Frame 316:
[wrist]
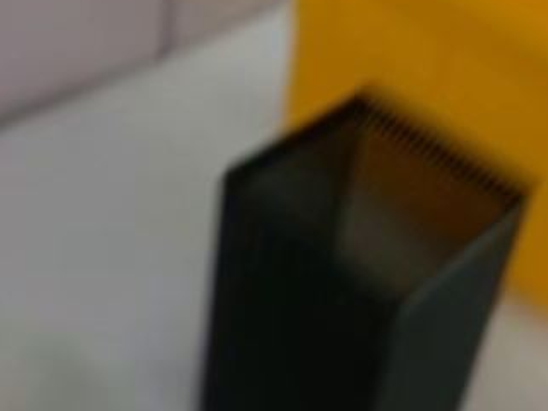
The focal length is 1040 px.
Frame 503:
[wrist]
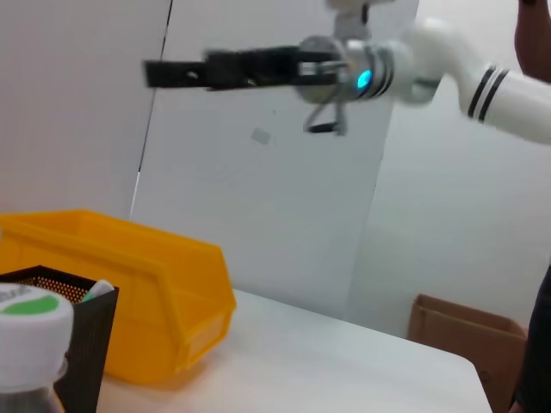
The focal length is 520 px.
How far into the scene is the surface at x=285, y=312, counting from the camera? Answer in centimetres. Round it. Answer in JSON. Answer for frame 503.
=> {"value_cm": 79}
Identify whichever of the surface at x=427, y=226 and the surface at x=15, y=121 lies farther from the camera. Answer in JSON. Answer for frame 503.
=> {"value": "surface at x=427, y=226"}
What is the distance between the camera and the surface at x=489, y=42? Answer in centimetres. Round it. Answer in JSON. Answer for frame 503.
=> {"value_cm": 232}
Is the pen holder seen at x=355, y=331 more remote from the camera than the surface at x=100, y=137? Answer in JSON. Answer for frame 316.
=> {"value": false}
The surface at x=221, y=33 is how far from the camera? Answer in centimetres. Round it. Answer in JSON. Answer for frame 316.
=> {"value_cm": 58}
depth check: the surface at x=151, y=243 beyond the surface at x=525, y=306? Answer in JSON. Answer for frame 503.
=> {"value": false}
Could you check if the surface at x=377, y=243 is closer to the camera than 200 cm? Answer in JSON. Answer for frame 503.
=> {"value": false}
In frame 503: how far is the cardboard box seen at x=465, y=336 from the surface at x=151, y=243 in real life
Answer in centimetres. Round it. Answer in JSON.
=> {"value_cm": 203}
